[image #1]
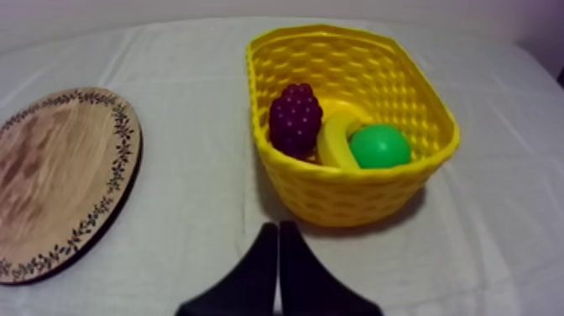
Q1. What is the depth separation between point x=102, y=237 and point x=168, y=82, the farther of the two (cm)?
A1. 16.3 cm

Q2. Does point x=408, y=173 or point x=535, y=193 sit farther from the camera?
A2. point x=535, y=193

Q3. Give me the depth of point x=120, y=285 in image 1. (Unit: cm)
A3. 25.0 cm

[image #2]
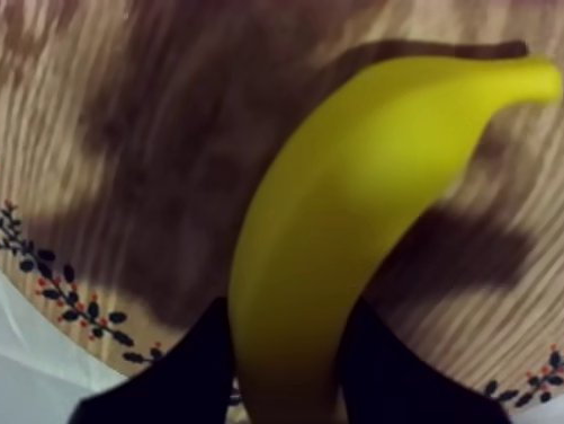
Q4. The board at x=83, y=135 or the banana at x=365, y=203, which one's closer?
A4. the banana

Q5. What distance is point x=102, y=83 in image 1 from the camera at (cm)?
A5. 44.0 cm

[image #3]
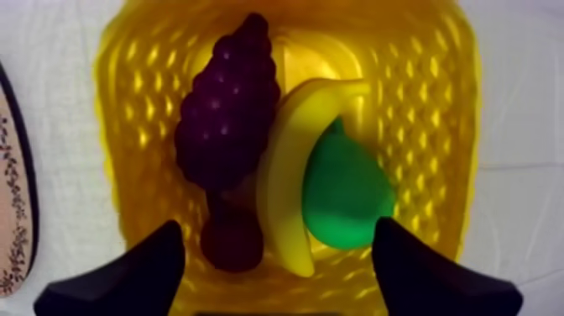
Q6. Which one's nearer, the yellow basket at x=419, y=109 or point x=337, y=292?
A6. the yellow basket at x=419, y=109

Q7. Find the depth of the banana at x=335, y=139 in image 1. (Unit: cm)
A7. 32.8 cm

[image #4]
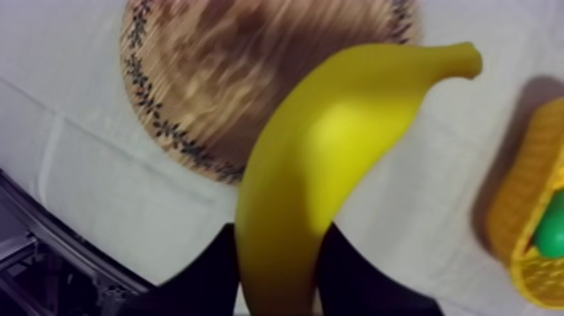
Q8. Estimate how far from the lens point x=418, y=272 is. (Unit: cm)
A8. 33.2 cm

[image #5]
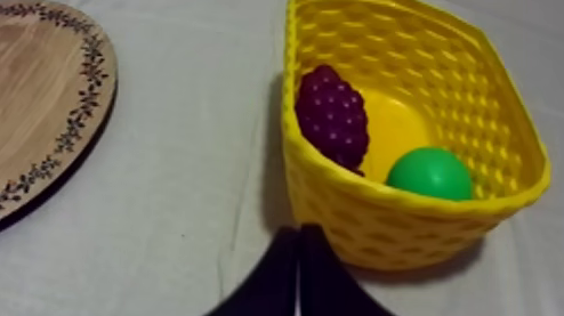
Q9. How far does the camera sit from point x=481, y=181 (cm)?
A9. 31.9 cm

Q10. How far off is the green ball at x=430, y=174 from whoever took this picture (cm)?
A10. 29.7 cm

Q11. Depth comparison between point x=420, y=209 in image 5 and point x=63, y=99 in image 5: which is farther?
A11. point x=63, y=99 in image 5

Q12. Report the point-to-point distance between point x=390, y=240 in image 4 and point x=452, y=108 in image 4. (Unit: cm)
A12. 15.2 cm

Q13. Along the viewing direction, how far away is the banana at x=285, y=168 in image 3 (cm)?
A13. 20.6 cm

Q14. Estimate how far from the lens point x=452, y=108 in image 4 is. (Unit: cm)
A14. 30.0 cm

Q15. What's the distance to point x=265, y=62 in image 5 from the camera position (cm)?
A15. 42.7 cm

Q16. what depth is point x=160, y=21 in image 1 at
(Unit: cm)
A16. 57.5 cm

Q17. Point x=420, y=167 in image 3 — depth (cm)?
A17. 19.8 cm

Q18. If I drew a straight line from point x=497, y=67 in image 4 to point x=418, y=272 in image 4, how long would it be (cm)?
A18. 24.2 cm

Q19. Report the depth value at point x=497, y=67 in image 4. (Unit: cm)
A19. 28.9 cm

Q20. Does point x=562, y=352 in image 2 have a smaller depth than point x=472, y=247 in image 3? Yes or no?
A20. yes

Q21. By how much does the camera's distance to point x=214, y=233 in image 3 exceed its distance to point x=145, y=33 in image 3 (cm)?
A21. 7.7 cm

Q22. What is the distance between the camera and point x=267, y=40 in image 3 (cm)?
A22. 19.1 cm

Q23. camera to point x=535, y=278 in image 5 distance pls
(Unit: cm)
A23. 31.1 cm

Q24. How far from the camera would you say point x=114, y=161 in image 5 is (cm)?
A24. 32.0 cm

